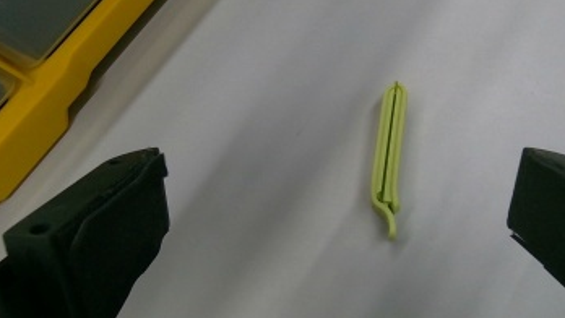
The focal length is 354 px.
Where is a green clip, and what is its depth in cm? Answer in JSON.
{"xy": [390, 158], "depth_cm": 14.6}
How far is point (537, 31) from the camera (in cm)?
16.4
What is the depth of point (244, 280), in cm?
14.9
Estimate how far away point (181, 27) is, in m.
0.20
